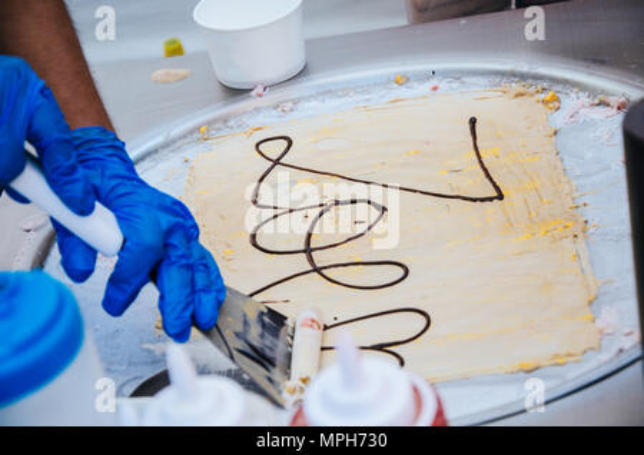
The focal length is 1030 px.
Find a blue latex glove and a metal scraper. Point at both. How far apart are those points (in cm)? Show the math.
Blue latex glove: pixel (143, 241), depth ~ 69.7 cm
Metal scraper: pixel (236, 312), depth ~ 74.2 cm
Offset in the image plane ~ 7.9 cm
Depth offset = 74.2 - 69.7 = 4.5 cm
Distance = sqrt(offset in the image plane**2 + depth offset**2) = sqrt(7.9**2 + 4.5**2) = 9.1 cm
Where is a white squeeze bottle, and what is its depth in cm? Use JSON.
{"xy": [367, 394], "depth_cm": 45.8}
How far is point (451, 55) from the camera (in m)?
1.038
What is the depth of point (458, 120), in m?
0.948
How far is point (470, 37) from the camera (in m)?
1.061
